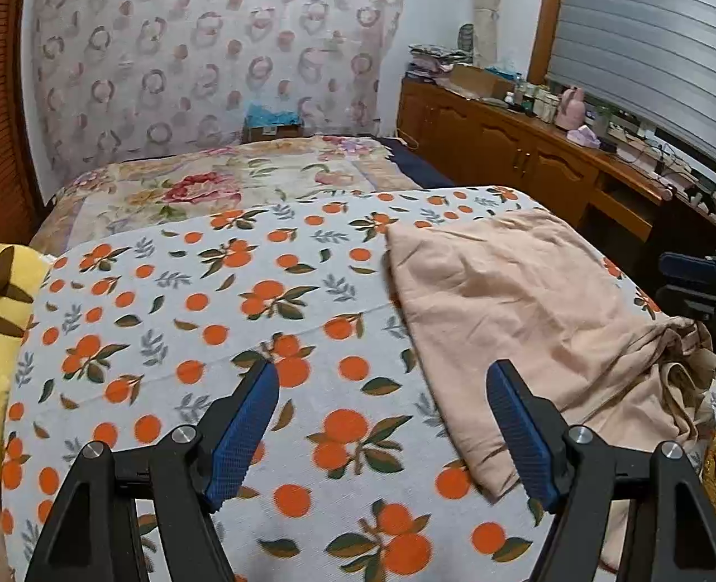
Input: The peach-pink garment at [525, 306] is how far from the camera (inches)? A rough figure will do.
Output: Approximately 10 in.
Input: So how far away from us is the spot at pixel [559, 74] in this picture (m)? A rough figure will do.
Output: Approximately 1.44 m.
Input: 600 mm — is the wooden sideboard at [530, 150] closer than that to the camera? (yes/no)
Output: No.
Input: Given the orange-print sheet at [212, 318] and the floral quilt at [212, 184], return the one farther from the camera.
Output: The floral quilt.
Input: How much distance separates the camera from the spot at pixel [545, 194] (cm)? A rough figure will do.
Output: Approximately 132 cm.
